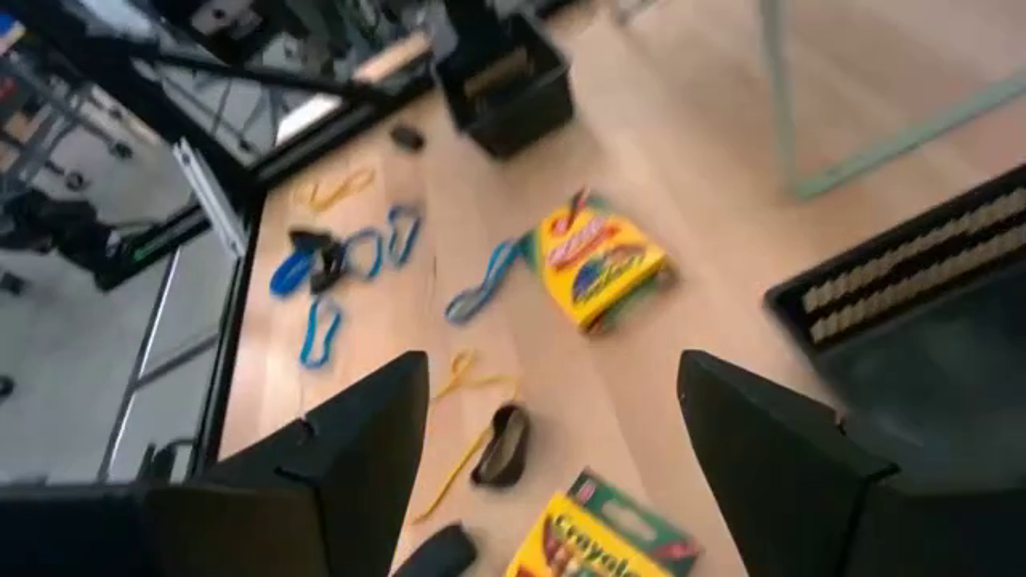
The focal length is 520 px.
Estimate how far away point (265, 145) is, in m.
0.708
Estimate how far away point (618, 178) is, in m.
0.405
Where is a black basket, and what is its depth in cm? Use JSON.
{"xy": [903, 314], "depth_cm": 25.8}
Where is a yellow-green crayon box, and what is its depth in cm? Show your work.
Position in the image: (593, 255)
Edges: (548, 289), (632, 223)
Size in pixels = √((632 - 548)² + (289 - 223)²) = 107 px
Real size ≈ 7.4 cm
Depth = focal length · real size / size in pixels = 520 · 7.4 / 107 = 36.0 cm
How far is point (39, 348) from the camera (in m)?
2.942
